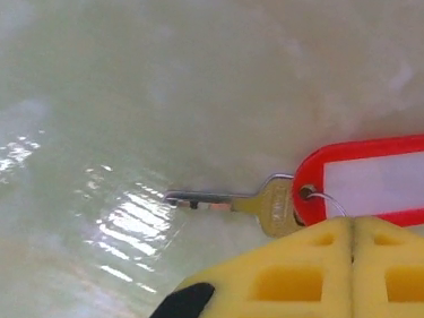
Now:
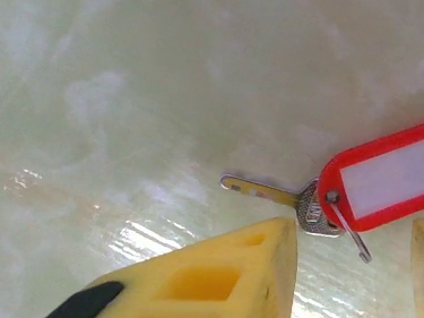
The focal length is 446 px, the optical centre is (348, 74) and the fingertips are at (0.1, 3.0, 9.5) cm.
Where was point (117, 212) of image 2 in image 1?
[48, 257]
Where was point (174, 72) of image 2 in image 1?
[108, 97]
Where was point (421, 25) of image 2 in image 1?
[393, 38]
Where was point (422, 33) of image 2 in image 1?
[395, 47]
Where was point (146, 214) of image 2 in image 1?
[82, 261]
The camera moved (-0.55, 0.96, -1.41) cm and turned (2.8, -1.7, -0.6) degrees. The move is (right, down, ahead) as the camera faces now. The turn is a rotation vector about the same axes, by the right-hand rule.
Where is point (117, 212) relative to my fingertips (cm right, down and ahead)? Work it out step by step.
Match in image 1: (48, 257)
Lens distortion: small
Corrected for the turn = (48, 257) rotated by (-2.8, 1.7, 0.6) degrees = (59, 276)
Shift in y = 276 − 212 = 64 px
Pixels from centre = 276 − 74 = 202 px
Depth = (focal length × move down − pixels from centre × move ahead) / shift = (446 × 0.96 − 202 × (-1.41)) / 64 = (428.16 − (-284.82)) / 64 = 712.98 / 64 = 11.1 cm
Right of the camera = (x − centre x) × depth / focal length = (117 − 348) × 11.1 / 446 = -5.7 cm
Down from the camera = (y − centre y) × depth / focal length = (212 − 74) × 11.1 / 446 = 3.4 cm
Offset = (right, down, depth) − fingertips = (-5.7, 3.4, 11.1) − (0.1, 3.0, 9.5) = (-5.8, 0.4, 1.6) cm
Between the fingers? no
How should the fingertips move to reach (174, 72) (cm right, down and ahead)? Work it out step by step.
Match in image 1: (108, 97)
Lens distortion: small
Corrected for the turn = (108, 97) rotated by (-2.8, 1.7, 0.6) degrees = (124, 116)
Shift in x = 124 − 174 = -50 px
Pixels from centre = 124 − 348 = -224 px
Depth = (focal length × move right − pixels from centre × move ahead) / shift = (446 × (-0.55) − (-224) × (-1.41)) / (-50) = (-245.3 − 315.84) / (-50) = -561.14 / (-50) = 11.2 cm
Right of the camera = (x − centre x) × depth / focal length = (174 − 348) × 11.2 / 446 = -4.4 cm
Down from the camera = (y − centre y) × depth / focal length = (72 − 74) × 11.2 / 446 = -0.1 cm
Offset = (right, down, depth) − fingertips = (-4.4, -0.1, 11.2) − (0.1, 3.0, 9.5) = (-4.5, -3.1, 1.7) cm
Between the fingers? no
